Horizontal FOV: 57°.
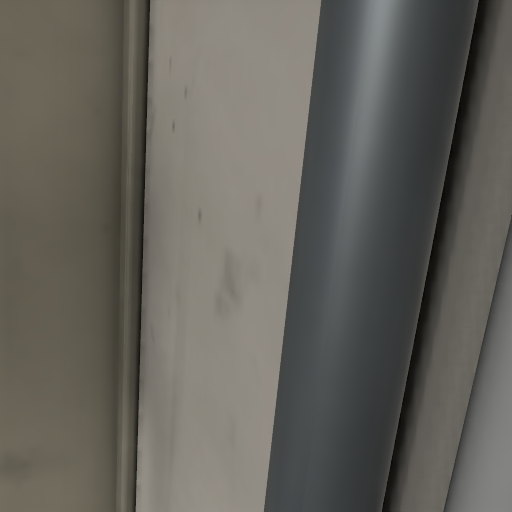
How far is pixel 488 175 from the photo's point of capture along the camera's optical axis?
0.074 meters

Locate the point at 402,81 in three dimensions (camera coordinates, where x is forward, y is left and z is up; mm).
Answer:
(62, -19, 23)

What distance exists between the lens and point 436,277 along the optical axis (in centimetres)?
8.5

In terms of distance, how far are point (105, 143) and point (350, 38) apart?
11.48 inches

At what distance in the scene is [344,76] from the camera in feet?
0.210

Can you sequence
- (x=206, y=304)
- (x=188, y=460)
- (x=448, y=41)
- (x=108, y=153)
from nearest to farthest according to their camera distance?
(x=448, y=41) < (x=206, y=304) < (x=188, y=460) < (x=108, y=153)

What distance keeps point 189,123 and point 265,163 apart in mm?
87

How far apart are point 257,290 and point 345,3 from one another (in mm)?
103

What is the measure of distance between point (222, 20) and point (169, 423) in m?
0.210

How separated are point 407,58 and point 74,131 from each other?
11.69 inches

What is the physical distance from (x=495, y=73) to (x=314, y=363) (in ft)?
0.172

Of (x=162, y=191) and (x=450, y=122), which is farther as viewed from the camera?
(x=162, y=191)

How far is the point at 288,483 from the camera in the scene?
3.21 inches

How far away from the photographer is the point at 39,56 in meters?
0.297

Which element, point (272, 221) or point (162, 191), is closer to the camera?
point (272, 221)

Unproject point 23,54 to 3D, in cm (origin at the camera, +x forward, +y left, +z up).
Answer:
(29.3, 14.3, 12.4)

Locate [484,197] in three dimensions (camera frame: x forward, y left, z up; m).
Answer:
(0.075, -0.036, 0.009)

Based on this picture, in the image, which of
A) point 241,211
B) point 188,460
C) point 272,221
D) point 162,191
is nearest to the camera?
point 272,221

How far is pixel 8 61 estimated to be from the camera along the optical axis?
0.291 metres

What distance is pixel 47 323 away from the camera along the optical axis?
1.126 ft

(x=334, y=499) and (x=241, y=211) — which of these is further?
(x=241, y=211)

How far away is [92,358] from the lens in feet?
1.195

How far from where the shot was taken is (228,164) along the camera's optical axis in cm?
17.6
